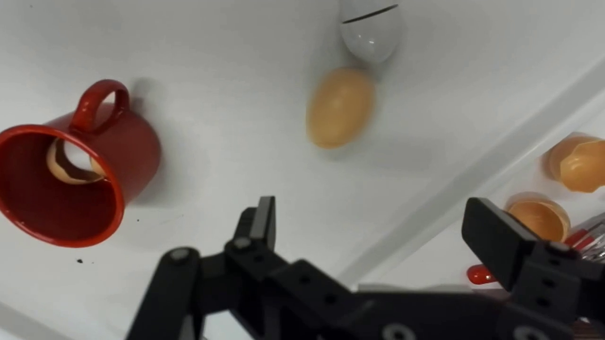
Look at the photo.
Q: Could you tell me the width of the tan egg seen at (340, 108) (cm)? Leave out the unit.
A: 4.6
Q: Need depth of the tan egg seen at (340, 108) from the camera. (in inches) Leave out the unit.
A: 9.6
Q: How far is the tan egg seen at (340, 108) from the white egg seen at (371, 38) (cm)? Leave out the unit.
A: 5.0
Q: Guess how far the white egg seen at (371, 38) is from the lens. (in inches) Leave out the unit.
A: 8.9
